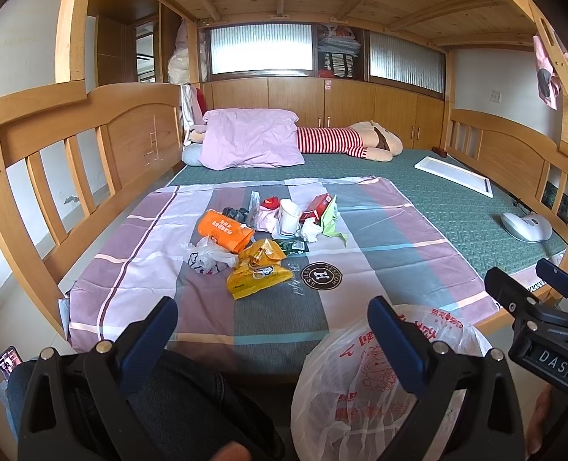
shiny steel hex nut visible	no
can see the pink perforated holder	no
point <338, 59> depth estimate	140cm
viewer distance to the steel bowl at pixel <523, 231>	no steel bowl visible
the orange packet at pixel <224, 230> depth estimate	50cm
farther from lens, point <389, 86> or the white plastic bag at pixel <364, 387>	point <389, 86>
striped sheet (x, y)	<376, 236>
